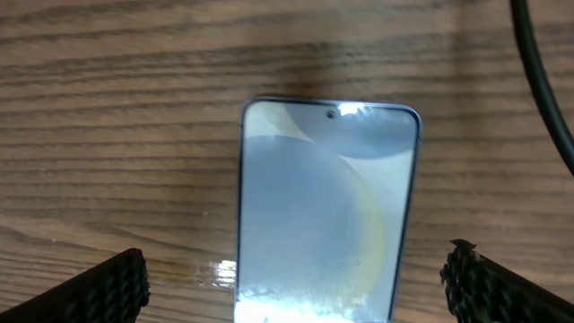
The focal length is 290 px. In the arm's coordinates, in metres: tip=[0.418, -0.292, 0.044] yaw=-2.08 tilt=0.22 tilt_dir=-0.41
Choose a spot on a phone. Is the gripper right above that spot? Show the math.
Phone: at (329, 151)
Where the gripper would land: (287, 218)
Gap right in the picture ≈ 0.017 m
Gap up in the picture ≈ 0.030 m
Picture right, in the arm's axes = (cos(yaw), sin(yaw)) = (cos(-2.08), sin(-2.08)) = (-0.487, -0.873)
Picture up, in the arm's axes = (-sin(yaw), cos(yaw)) = (0.873, -0.487)
Move = gap right * picture right + gap up * picture up = 0.017 * (-0.487, -0.873) + 0.030 * (0.873, -0.487) = (0.018, -0.029) m
New position = tip + move = (0.418, -0.292) + (0.018, -0.029) = (0.436, -0.321) m
Distance to move = sqrt(0.018^2 + (-0.029)^2) = 0.034 m
Lined up (within 0.02 m)? 0.034 >= 0.02, so no
